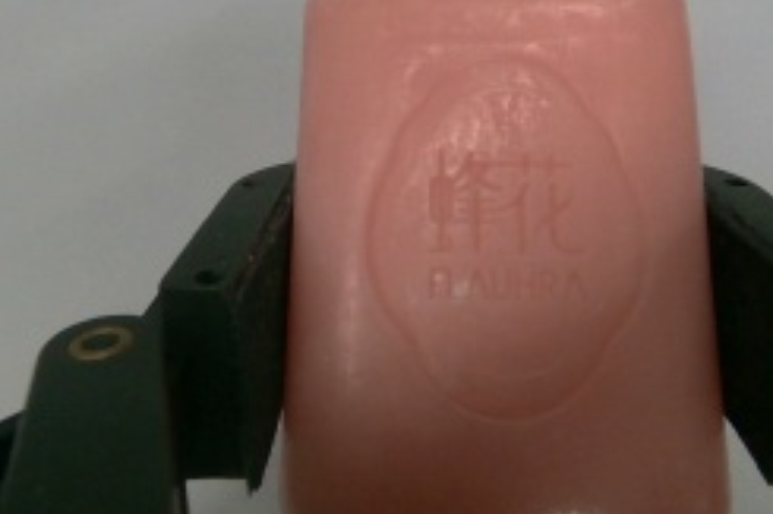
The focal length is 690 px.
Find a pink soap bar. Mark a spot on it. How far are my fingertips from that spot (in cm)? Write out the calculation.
Where the fingertips would meet: pixel (472, 219), depth: about 11.4 cm
Pink soap bar: pixel (503, 424), depth: about 7.0 cm
Ahead = object depth - fingertip depth = 7.0 - 11.4 = -4.4 cm
Right of the fingertips: about 0.0 cm
Down from the fingertips: about 1.8 cm
Total distance = sqrt(ahead^2 + right^2 + down^2) = sqrt((-4.4)^2 + 0.0^2 + 1.8^2) = 4.8 cm
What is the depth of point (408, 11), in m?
0.078
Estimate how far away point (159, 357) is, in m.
0.063
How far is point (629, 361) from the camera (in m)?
0.072
